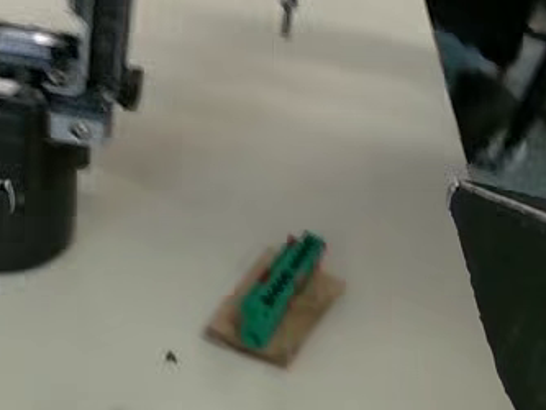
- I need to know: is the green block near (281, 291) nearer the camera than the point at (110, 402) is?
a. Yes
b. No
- b
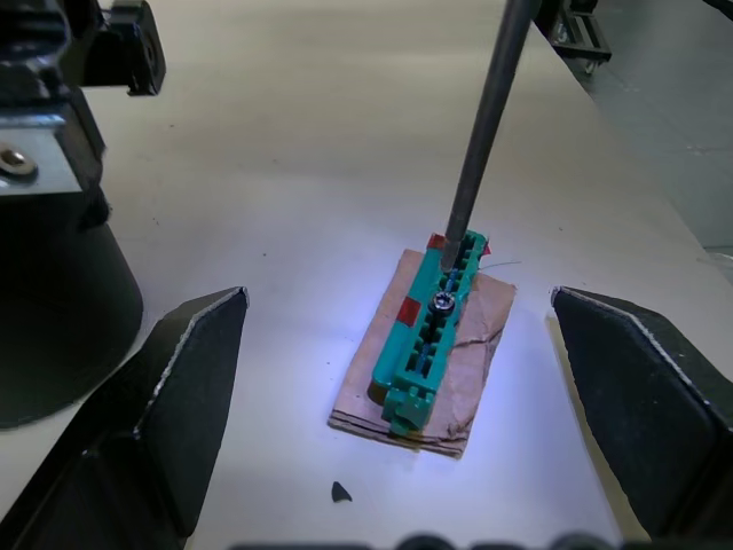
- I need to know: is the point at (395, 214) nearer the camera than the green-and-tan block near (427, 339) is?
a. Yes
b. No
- b
